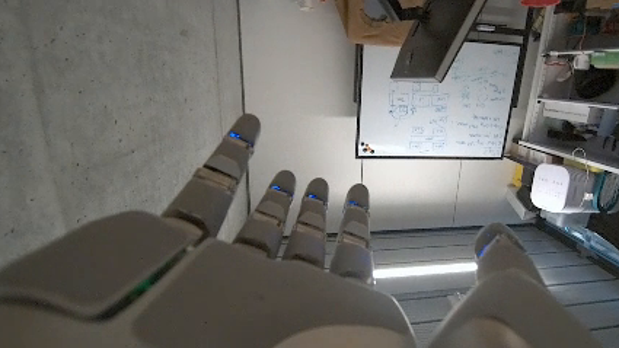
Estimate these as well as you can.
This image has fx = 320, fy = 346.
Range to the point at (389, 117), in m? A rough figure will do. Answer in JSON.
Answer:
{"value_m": 2.2}
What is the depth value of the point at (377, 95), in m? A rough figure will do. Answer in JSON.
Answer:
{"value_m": 2.2}
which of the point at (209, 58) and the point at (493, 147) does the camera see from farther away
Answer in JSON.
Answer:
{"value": "point at (493, 147)"}
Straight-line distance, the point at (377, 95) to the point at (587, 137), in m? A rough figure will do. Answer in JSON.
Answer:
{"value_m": 1.5}
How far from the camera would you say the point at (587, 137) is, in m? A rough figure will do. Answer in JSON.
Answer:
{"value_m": 2.0}
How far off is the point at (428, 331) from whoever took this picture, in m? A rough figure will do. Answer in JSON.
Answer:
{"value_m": 1.6}
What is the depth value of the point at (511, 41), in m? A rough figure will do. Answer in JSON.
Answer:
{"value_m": 2.1}
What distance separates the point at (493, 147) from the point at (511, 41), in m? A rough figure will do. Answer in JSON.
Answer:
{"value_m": 0.7}
